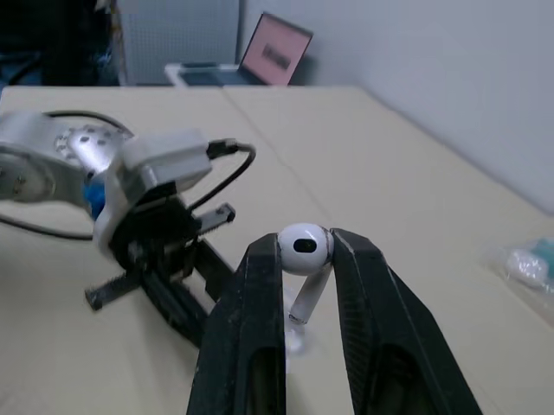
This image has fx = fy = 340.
Estimate how far from the lens the spot at pixel (246,264) is. Measure in cm. Digits only.
Answer:
7.7
Please determine whether the spot at pixel (133,280) is closer to the camera than the spot at pixel (157,374). Yes or no?
Answer:
yes
I'd like the distance from the camera to the spot at pixel (138,369). Measure in cm. Digits only.
Answer:
25.0
depth from camera for the spot at pixel (401,316)
Measure in cm. Digits only.
Answer:
6.4
At what distance from the camera does the spot at pixel (147,237) appear, in cm? Digits only.
Answer:
20.4
Looking at this photo, what's the depth of the spot at pixel (93,127), in cm? Digits only.
Answer:
25.0
